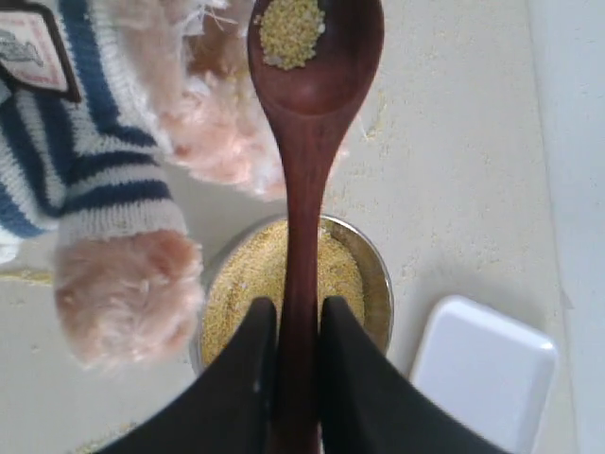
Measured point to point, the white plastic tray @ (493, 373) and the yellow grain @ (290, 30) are 45.2 cm apart.
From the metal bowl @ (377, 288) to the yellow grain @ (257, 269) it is 8.6 cm.
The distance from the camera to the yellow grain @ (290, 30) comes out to 10.9 cm.
